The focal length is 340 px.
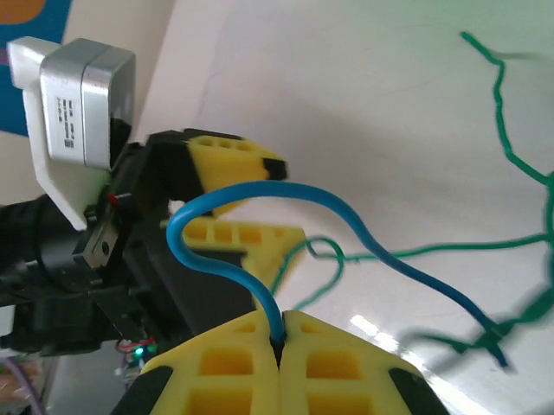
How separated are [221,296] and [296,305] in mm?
142

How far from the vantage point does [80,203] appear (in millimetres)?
153

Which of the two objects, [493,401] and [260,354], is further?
[493,401]

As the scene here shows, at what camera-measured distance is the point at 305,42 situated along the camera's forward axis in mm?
312

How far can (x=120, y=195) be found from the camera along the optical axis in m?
0.159

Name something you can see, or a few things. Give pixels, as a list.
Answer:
- blue cable (260,188)

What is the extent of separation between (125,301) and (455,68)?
0.747ft

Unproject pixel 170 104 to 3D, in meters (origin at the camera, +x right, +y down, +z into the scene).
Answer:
(-0.158, -0.155, 0.509)

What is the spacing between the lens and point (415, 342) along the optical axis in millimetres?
202

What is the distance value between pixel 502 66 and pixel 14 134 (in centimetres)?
63.5

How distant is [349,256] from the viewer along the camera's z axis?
0.802 ft

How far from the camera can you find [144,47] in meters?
0.599

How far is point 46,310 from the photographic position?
329 millimetres

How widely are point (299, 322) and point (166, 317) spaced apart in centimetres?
10.0

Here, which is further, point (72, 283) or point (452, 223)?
point (452, 223)

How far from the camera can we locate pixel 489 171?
18.7 cm

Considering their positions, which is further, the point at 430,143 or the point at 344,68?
the point at 344,68

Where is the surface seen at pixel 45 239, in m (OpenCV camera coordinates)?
(-0.113, 0.016, 0.166)
